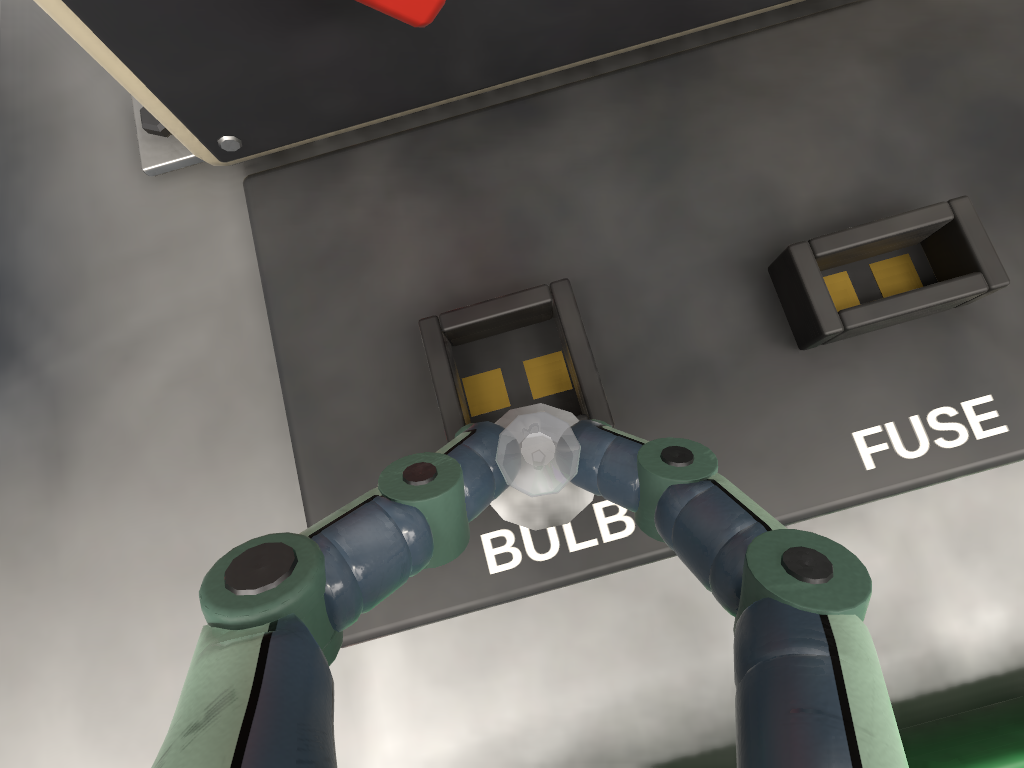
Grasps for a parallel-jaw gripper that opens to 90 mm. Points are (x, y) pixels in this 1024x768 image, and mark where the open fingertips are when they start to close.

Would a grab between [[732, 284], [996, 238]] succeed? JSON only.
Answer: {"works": true}

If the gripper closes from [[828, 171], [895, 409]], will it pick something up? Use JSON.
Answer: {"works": true}

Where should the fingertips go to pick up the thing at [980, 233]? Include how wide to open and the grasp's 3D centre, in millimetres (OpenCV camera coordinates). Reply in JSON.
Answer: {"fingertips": [[834, 197], [910, 371]], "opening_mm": 47, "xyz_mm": [87, -25, 138]}

